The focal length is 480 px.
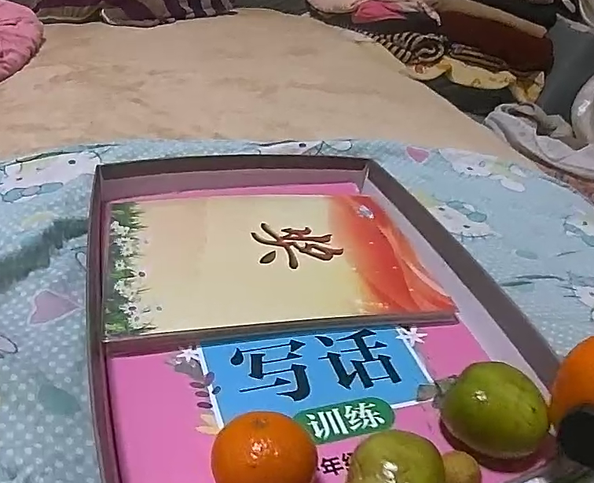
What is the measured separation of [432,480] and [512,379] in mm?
73

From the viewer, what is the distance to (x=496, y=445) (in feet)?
0.62

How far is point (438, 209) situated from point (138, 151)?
0.893 ft

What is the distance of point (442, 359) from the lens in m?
0.26

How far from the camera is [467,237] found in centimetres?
38.4

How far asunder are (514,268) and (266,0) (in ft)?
5.88

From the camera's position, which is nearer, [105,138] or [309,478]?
[309,478]

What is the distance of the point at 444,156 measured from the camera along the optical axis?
532 mm

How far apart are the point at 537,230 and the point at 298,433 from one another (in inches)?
14.47

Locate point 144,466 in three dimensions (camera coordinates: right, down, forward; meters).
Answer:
(-0.065, 0.088, 0.176)

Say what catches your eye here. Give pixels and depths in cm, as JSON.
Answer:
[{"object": "shallow box tray", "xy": [505, 305], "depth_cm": 27.1}]

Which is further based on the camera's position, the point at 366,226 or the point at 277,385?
the point at 366,226

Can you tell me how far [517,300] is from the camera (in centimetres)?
31.8

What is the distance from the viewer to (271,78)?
2.477 ft

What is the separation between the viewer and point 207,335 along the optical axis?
0.24 m

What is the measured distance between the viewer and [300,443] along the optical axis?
6.38 inches

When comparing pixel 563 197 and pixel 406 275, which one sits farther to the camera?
pixel 563 197

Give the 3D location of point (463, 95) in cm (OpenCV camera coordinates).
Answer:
(55.6, -54.1, 158.3)
